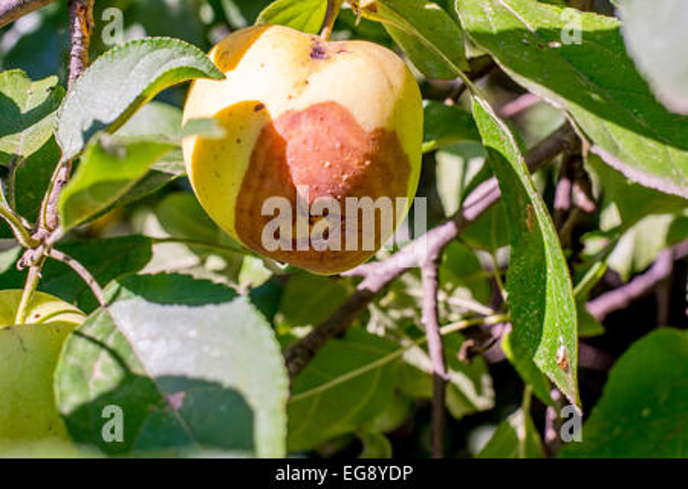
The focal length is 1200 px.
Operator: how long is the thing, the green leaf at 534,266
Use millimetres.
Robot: 92 millimetres
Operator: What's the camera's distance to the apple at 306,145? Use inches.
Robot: 13.0 inches
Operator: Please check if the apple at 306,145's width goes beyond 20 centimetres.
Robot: No
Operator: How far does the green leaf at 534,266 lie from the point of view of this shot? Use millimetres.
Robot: 358 millimetres
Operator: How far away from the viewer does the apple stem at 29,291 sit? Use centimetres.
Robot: 36.9 centimetres
